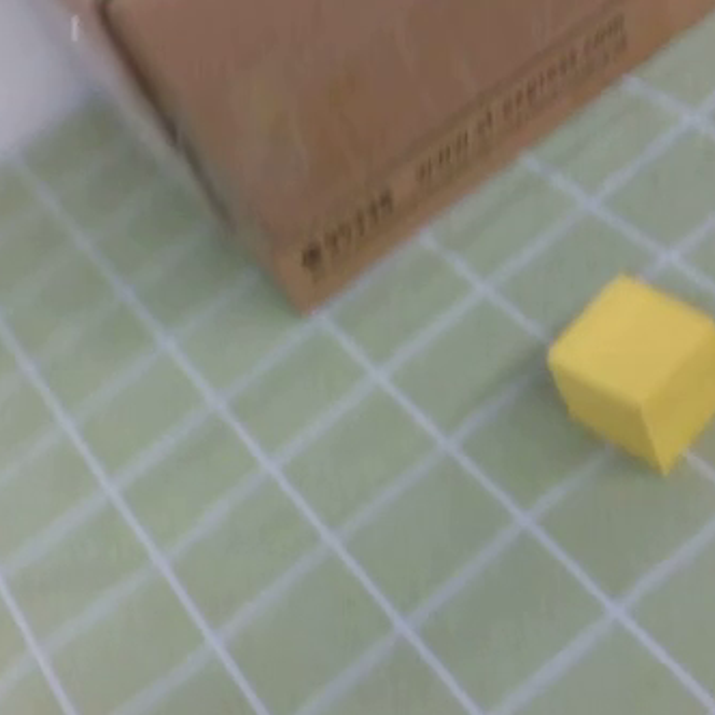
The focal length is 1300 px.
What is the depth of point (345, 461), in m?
0.435
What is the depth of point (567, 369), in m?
0.381
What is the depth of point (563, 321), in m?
0.437
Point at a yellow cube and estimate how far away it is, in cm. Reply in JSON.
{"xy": [638, 367], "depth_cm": 37.2}
